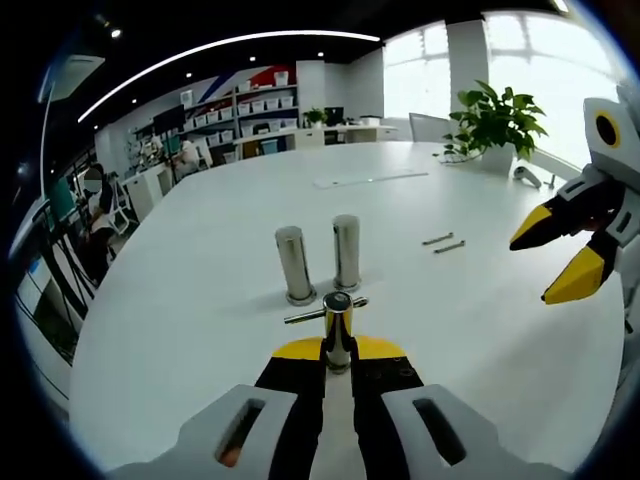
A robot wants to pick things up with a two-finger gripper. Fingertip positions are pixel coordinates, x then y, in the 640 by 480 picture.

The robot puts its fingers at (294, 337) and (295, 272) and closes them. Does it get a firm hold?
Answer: No

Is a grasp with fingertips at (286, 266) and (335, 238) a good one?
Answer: No

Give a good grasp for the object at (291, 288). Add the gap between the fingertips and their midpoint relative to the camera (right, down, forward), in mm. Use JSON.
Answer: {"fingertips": [[266, 283], [320, 249]], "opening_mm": 53, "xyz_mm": [-29, 16, 161]}

